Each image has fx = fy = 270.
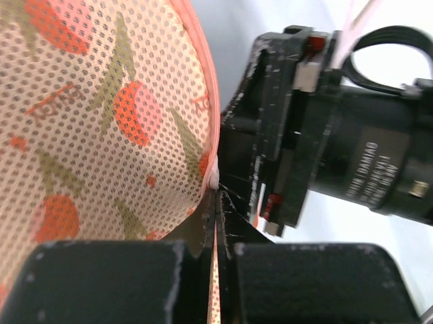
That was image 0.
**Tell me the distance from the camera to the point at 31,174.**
Roughly 133 mm from the viewpoint.

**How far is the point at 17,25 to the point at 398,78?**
Close to 307 mm.

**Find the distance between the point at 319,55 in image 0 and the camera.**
It's 99 mm away.

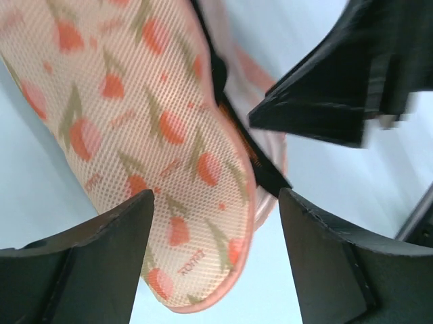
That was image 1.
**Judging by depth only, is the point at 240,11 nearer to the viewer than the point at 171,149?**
no

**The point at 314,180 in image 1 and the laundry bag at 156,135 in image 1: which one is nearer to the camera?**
Looks like the laundry bag at 156,135 in image 1.

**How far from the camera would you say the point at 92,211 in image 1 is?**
228 mm.

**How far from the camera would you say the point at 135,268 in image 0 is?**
32 mm from the camera.

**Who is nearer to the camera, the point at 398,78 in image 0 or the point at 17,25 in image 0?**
That's the point at 17,25 in image 0.

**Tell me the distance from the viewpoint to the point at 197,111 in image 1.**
Looks like 223 mm.

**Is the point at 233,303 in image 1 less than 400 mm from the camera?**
yes

